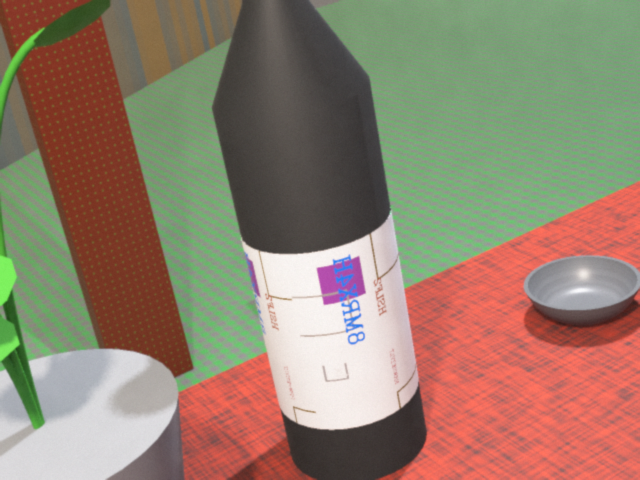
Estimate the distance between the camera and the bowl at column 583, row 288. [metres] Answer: 0.79m
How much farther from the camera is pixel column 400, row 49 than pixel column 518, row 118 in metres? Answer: 1.03m
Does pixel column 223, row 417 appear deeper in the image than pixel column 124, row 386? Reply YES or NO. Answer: YES
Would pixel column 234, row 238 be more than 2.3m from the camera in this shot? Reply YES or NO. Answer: YES
